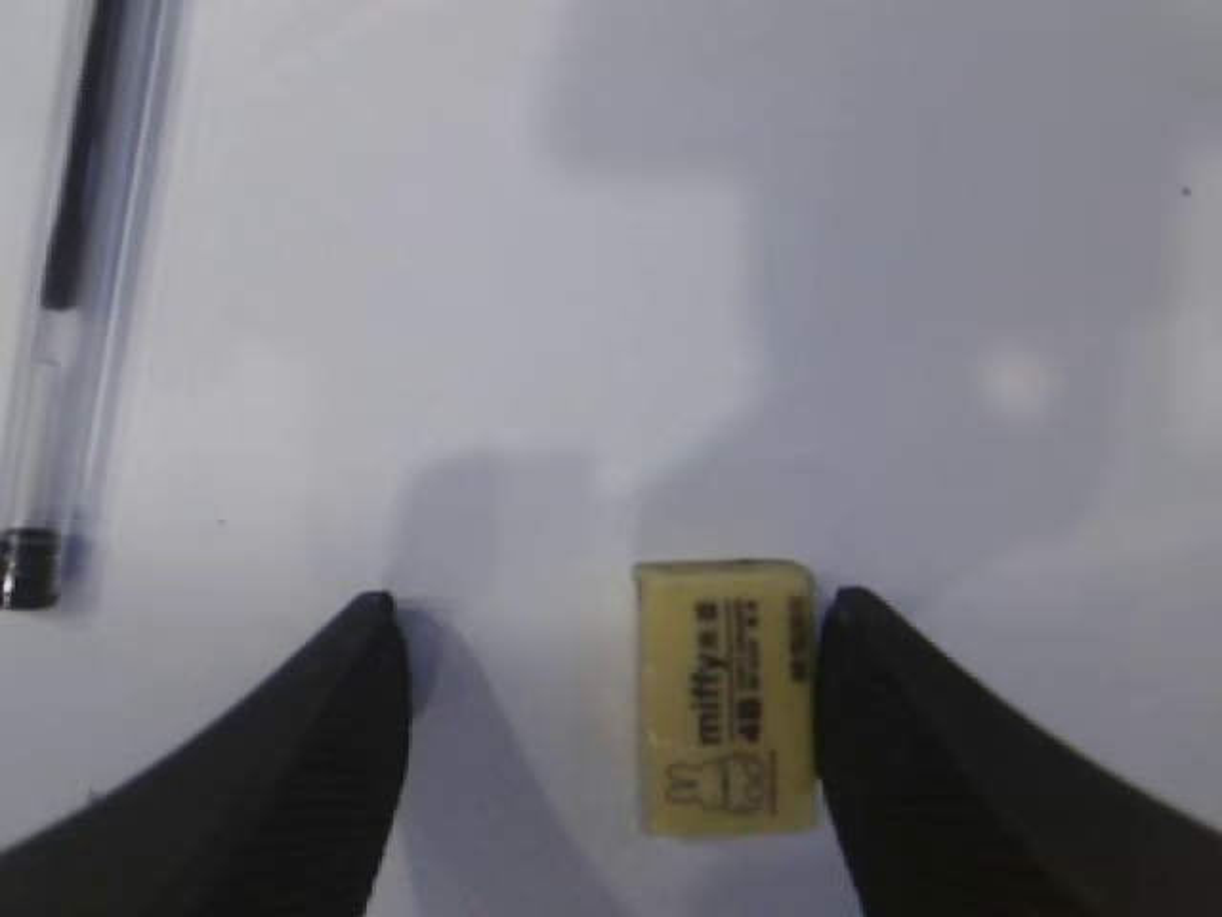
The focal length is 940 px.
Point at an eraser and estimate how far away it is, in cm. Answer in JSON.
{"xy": [726, 694], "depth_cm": 11.4}
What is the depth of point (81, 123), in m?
0.12
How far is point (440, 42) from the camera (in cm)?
12.2
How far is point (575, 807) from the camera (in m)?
0.13
